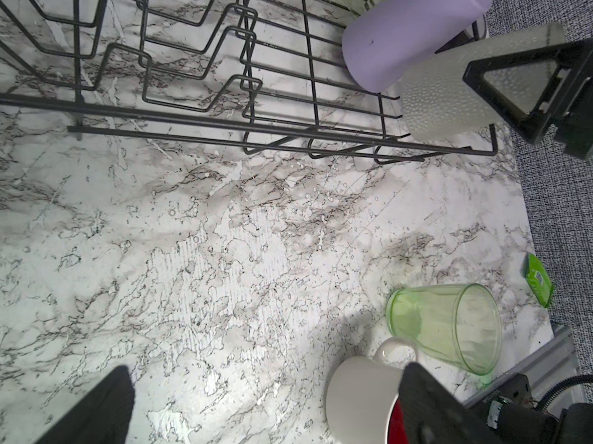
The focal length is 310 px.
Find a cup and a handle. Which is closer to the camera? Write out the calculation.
Cup: at (447, 317), depth ~ 29.7 cm
Handle: at (392, 342), depth ~ 32.8 cm
Compare the depths: 29.7 < 32.8
Answer: cup
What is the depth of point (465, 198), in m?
0.48
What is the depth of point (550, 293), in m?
0.54
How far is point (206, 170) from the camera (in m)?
0.29
